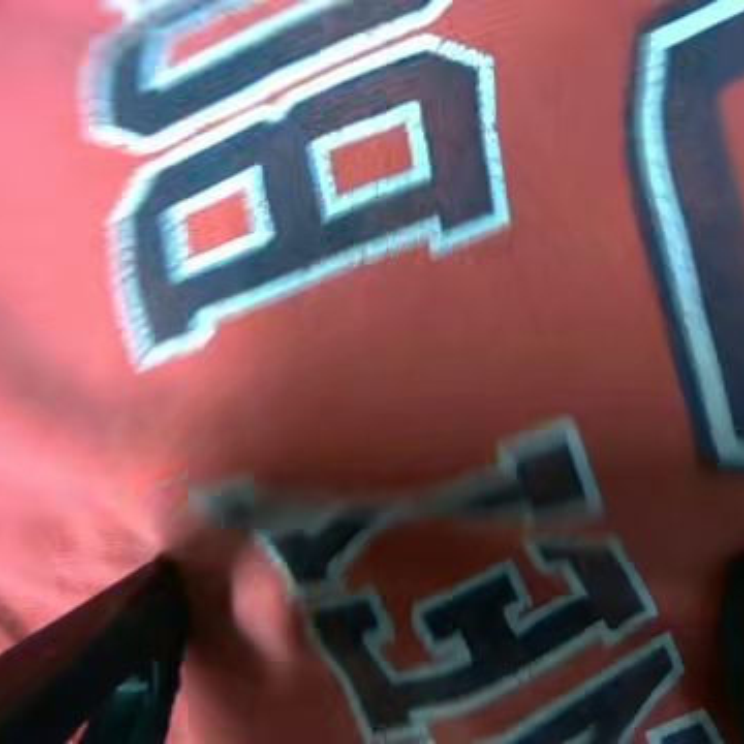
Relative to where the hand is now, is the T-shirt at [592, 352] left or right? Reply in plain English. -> To bring the tool in line with the T-shirt at [592, 352], nudge it right.
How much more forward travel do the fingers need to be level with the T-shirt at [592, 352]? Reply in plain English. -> For the fingertips to be even with the T-shirt at [592, 352], the arm must advance 18 mm.
